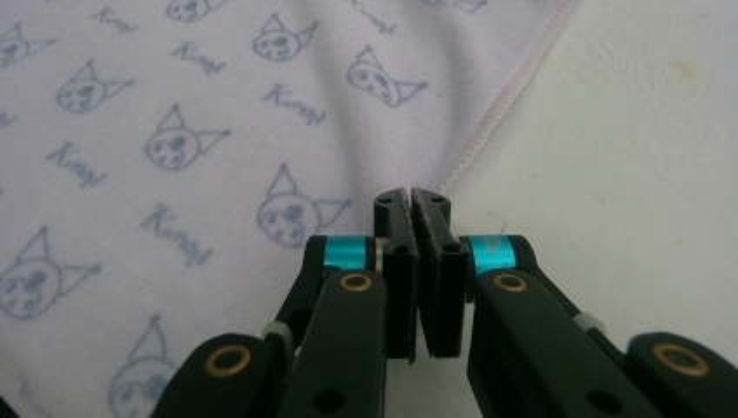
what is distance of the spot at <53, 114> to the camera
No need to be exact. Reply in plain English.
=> The distance from the camera to the spot at <53, 114> is 0.15 m.
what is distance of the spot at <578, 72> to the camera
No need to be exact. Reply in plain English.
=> The distance from the camera to the spot at <578, 72> is 0.14 m.
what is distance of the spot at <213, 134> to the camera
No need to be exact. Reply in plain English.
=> The distance from the camera to the spot at <213, 134> is 0.13 m.
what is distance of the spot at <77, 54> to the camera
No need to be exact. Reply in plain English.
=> The distance from the camera to the spot at <77, 54> is 0.17 m.
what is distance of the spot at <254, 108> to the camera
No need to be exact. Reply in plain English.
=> The distance from the camera to the spot at <254, 108> is 0.14 m.
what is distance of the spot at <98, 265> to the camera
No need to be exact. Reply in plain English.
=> The distance from the camera to the spot at <98, 265> is 0.11 m.
